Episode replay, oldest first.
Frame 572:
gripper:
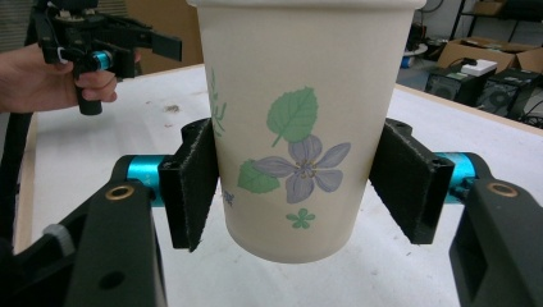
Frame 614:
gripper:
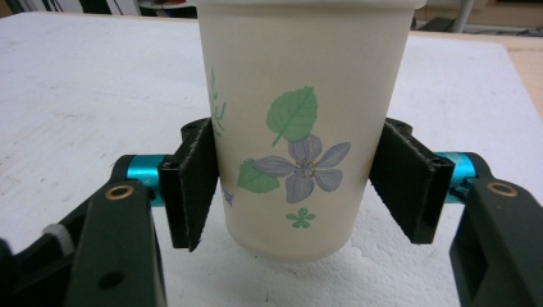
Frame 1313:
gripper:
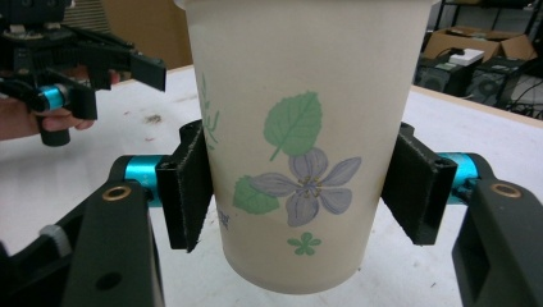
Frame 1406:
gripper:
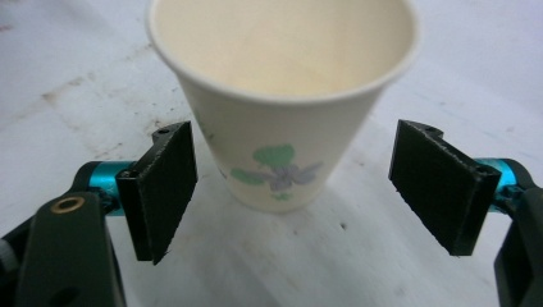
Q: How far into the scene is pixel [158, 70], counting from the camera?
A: Estimated at 17.9 cm.
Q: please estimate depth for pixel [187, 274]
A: 11.0 cm or so.
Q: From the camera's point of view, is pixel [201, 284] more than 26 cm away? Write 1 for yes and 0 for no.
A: 0
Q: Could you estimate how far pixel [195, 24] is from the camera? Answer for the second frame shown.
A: Roughly 40.2 cm from the viewpoint.
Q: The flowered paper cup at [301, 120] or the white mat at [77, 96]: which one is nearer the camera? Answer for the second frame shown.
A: The flowered paper cup is closer to the camera.
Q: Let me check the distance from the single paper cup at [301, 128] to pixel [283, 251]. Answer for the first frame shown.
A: 4.6 cm or so.
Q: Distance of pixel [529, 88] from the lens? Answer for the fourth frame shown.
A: Depth: 18.0 cm.
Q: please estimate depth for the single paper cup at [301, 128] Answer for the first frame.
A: 7.5 cm.
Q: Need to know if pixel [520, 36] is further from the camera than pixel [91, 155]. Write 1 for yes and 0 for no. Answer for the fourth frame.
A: 1
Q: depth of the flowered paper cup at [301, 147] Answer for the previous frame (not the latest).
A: About 6.9 cm from the camera.
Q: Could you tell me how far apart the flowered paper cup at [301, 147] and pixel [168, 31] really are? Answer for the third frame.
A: ~184.8 cm
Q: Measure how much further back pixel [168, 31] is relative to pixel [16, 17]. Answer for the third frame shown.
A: Pixel [168, 31] sits 143.3 cm further back.
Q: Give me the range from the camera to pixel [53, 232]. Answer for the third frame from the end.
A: 6.4 cm or so.
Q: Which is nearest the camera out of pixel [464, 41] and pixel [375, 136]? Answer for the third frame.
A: Pixel [375, 136] is nearer.
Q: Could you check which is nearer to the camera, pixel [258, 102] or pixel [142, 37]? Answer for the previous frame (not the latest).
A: Should be pixel [258, 102].
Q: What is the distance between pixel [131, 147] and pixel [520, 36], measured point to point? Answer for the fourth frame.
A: Approximately 28.8 cm.
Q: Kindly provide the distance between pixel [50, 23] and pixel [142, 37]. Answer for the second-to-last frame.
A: That's roughly 155.6 cm.
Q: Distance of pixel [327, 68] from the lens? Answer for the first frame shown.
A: 6.7 cm, roughly.
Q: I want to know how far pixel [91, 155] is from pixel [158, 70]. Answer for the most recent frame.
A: About 6.9 cm.
